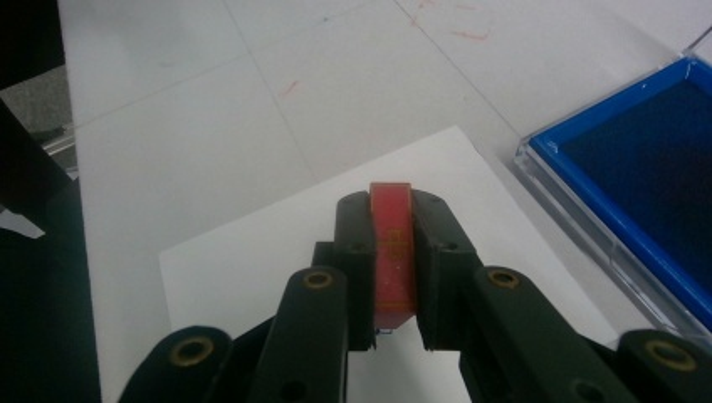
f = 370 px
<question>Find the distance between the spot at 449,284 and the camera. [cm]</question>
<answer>7.5 cm</answer>
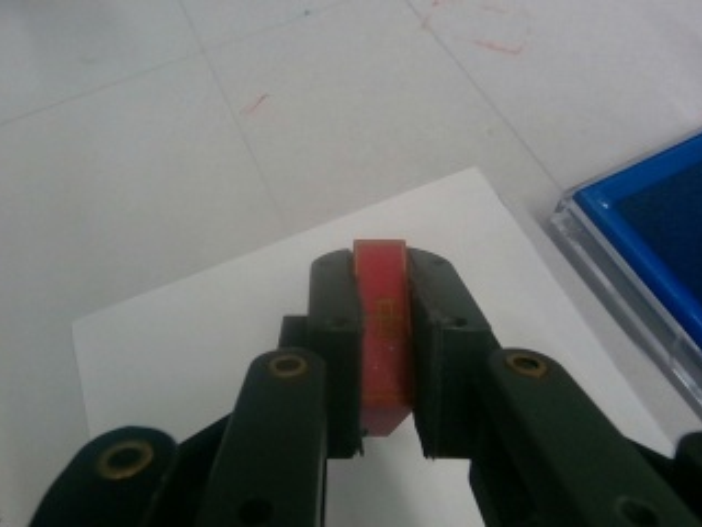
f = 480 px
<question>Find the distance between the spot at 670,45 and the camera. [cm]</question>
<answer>19.5 cm</answer>
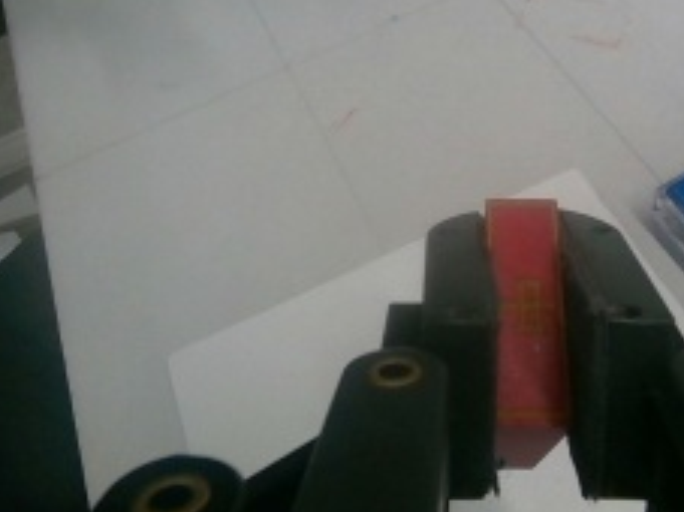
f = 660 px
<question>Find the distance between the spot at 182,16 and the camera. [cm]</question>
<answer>30.6 cm</answer>
